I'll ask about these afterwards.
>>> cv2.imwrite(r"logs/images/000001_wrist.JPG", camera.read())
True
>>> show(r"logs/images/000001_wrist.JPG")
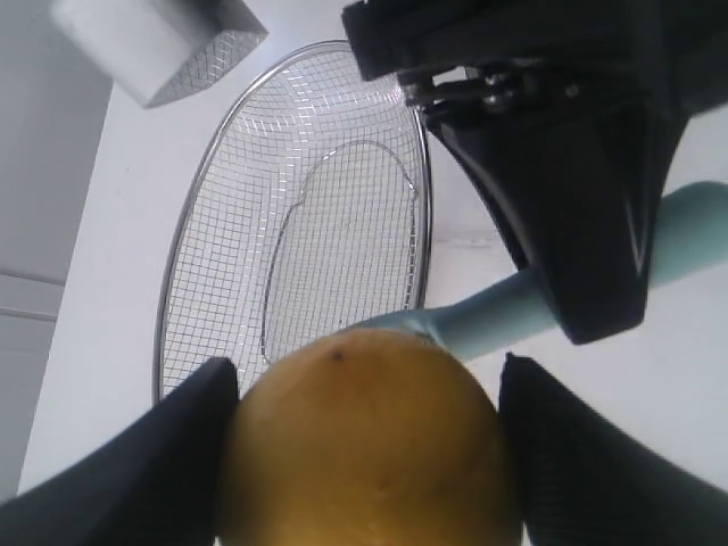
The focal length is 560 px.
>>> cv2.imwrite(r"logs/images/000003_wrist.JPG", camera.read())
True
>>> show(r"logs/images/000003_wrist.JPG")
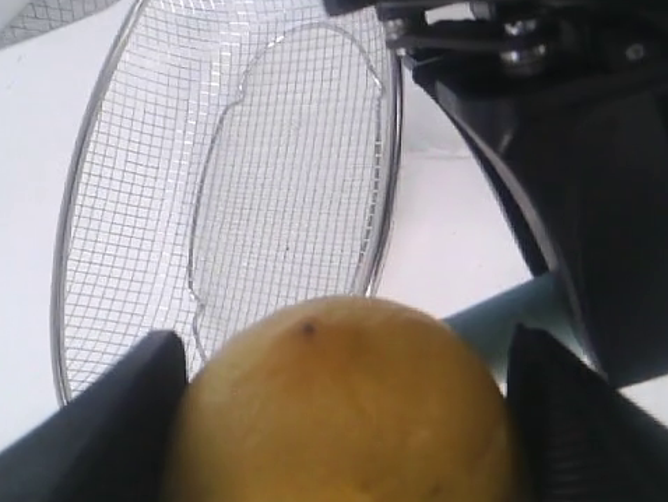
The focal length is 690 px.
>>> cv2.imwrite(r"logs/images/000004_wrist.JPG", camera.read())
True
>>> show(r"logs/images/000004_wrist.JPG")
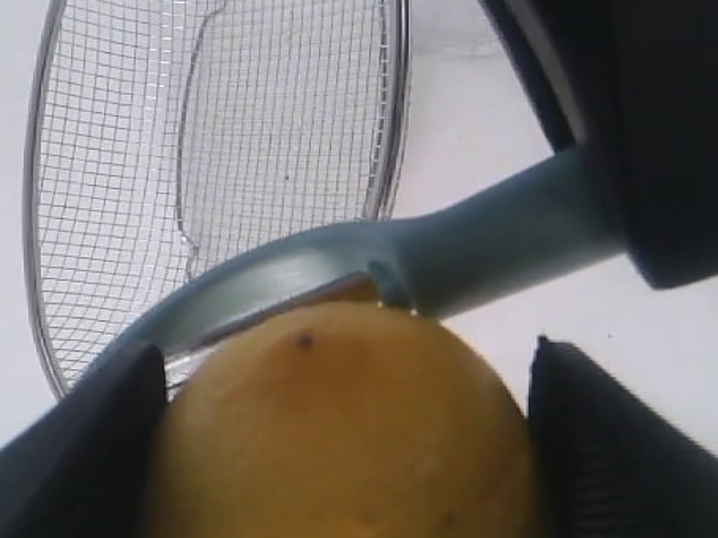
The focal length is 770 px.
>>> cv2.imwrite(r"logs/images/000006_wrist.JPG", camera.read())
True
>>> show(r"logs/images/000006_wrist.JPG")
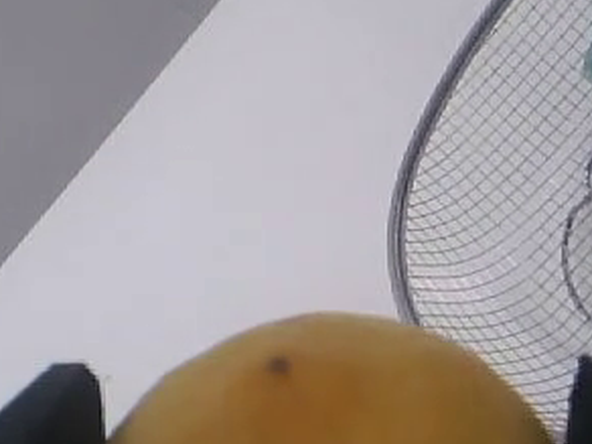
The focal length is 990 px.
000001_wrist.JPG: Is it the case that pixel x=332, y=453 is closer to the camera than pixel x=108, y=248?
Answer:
yes
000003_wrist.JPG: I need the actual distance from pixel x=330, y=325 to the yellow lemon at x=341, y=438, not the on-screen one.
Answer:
0.017 m
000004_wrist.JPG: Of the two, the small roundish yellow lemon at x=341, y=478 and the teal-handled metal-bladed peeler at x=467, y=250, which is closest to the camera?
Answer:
the small roundish yellow lemon
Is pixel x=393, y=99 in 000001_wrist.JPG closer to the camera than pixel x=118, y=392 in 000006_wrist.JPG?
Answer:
yes
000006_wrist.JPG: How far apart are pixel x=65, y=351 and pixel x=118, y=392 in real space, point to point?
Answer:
0.061 m
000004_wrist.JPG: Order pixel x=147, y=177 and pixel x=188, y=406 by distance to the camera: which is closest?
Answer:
pixel x=188, y=406
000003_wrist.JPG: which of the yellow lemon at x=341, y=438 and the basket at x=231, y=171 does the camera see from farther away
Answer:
the basket
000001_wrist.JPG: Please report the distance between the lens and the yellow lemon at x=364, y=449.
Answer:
0.086 m
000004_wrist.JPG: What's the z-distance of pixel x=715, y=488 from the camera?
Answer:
0.081 m
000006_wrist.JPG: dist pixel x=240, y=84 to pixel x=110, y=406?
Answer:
0.204 m
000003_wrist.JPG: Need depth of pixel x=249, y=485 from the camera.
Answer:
0.089 m
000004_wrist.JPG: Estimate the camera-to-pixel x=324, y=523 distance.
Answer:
0.087 m
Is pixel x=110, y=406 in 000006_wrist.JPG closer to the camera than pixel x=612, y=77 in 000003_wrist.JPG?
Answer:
no
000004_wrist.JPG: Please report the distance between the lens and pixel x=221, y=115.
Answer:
0.391 m
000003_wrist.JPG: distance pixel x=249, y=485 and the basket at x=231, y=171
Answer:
0.334 m
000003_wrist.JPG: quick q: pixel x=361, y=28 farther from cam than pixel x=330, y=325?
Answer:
yes
